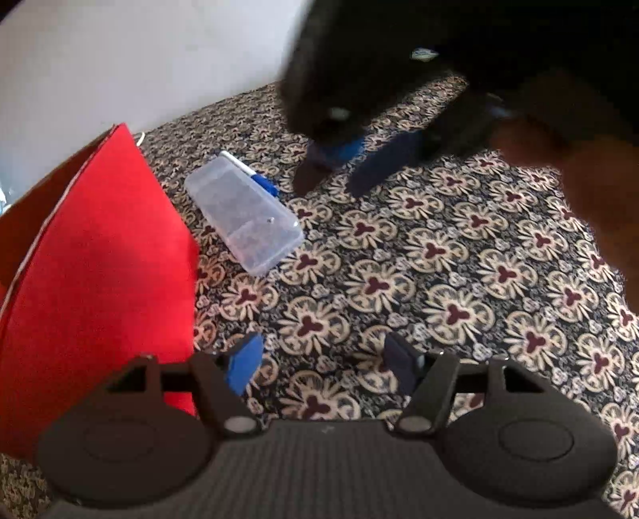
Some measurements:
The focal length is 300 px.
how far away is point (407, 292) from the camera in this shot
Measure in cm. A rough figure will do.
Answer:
18 cm.
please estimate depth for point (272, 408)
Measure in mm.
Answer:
149 mm.
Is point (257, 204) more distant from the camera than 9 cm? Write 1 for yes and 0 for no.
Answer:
1
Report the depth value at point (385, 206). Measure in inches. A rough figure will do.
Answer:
9 in.
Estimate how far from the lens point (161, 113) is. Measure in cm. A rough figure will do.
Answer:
49 cm.
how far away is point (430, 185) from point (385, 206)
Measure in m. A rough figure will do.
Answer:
0.05 m.
